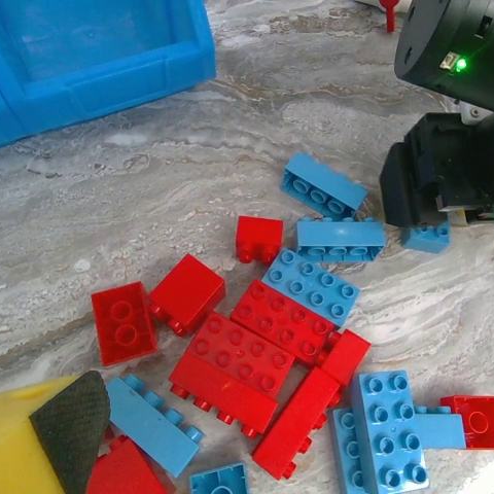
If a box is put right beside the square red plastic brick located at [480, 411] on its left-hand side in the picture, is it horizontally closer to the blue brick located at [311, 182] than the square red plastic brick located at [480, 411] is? yes
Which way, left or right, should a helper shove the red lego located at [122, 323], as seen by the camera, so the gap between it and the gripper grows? left
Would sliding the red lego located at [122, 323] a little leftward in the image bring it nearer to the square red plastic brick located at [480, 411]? no
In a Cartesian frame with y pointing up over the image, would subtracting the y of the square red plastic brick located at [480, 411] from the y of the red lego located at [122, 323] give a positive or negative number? positive
